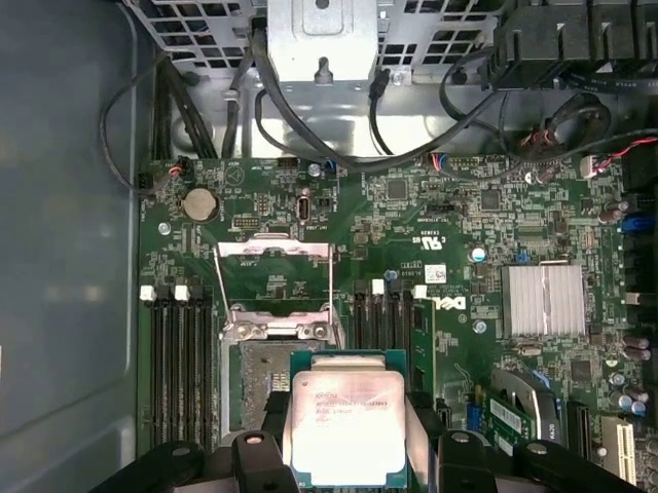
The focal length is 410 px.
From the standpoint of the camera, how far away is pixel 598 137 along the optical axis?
250mm

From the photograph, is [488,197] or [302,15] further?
[488,197]

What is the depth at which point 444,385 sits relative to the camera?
0.813ft

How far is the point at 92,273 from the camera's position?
0.688ft

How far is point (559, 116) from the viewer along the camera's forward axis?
238 millimetres

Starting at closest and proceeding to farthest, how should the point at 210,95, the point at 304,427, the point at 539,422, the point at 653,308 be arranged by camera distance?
the point at 304,427, the point at 539,422, the point at 653,308, the point at 210,95

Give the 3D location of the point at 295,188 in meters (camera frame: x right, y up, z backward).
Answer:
(-0.019, 0.039, -0.257)

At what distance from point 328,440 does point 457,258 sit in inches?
5.71

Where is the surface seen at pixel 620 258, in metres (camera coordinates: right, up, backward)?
(0.182, -0.004, -0.250)

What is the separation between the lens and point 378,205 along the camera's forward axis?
10.04 inches

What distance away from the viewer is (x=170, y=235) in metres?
0.255

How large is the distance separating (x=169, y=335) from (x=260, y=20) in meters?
0.184

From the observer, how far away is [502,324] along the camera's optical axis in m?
0.249

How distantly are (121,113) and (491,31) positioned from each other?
0.220 metres

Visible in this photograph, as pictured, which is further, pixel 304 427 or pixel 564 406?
pixel 564 406

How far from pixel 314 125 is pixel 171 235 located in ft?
0.385

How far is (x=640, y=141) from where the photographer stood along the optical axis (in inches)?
9.46

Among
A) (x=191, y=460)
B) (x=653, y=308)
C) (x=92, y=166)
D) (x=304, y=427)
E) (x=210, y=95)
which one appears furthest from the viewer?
(x=210, y=95)

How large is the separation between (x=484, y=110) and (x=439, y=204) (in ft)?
0.223

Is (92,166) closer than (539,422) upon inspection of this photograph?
No

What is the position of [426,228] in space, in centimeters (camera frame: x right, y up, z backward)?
(6.2, 1.4, -25.4)

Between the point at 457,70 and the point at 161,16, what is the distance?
18.5 centimetres

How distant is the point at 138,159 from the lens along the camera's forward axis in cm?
25.7
